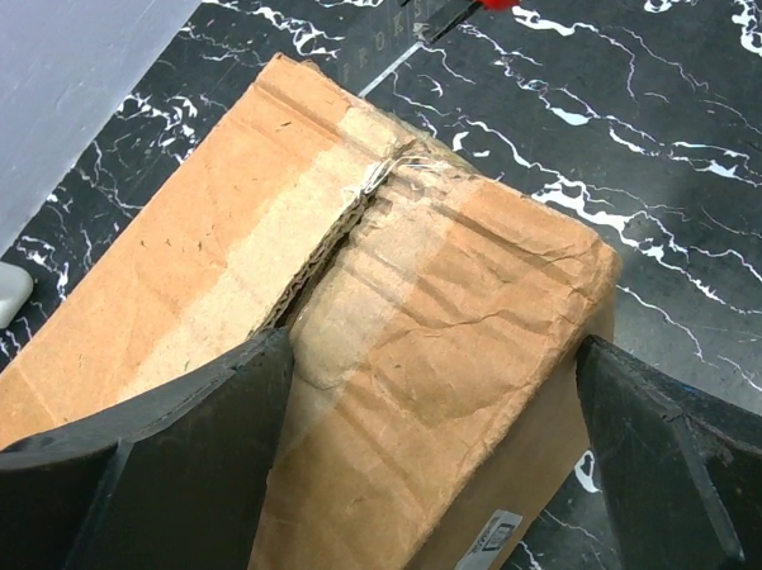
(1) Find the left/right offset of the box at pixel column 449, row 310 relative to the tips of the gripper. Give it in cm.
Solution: Right 0.4 centimetres
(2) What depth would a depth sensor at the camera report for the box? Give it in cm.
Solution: 13.5 centimetres
